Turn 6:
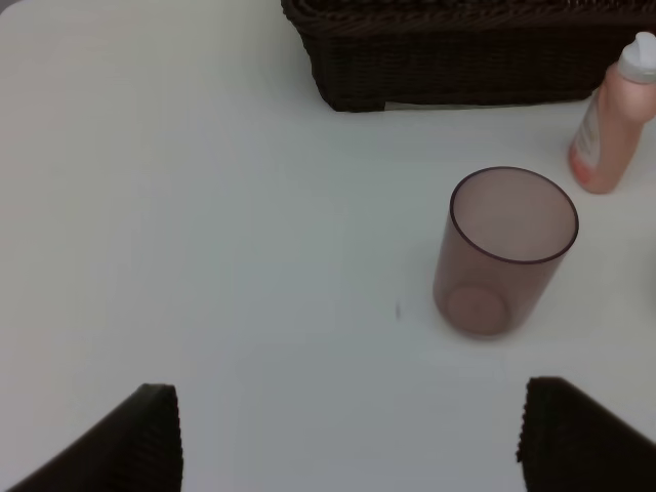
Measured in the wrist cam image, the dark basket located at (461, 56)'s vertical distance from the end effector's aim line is 24 millimeters up.
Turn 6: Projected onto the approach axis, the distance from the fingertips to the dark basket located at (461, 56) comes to 397 millimeters.
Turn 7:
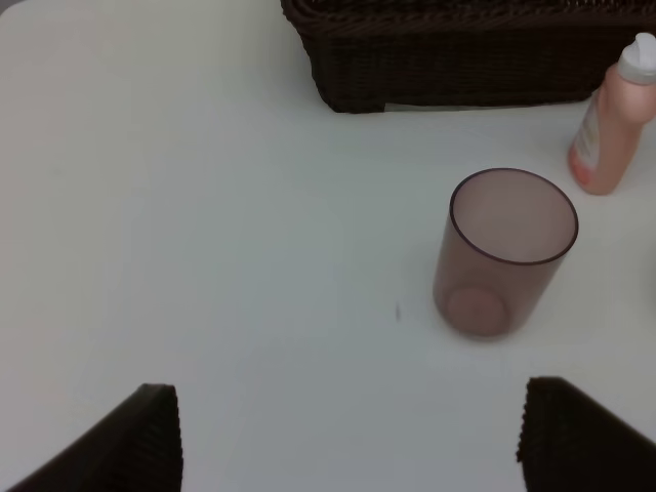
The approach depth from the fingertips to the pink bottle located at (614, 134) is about 327 millimeters.
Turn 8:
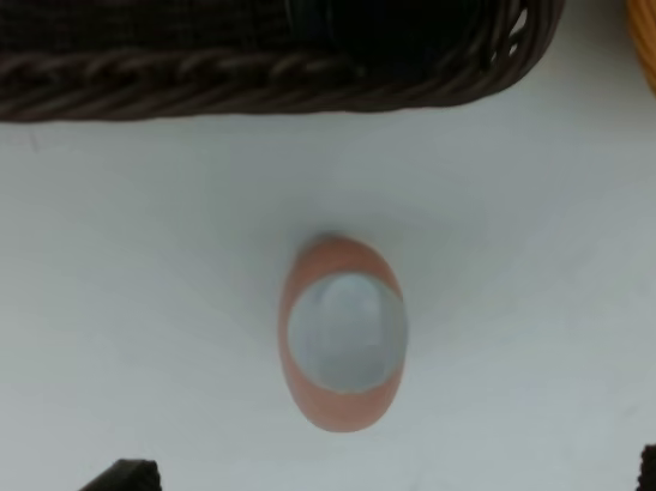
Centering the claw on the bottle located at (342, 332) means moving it 14 millimeters left and 4 millimeters up.
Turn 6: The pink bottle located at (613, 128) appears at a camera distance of 432 millimeters.
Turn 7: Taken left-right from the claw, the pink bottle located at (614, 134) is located 193 millimeters right.
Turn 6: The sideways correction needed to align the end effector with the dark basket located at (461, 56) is 97 millimeters right.
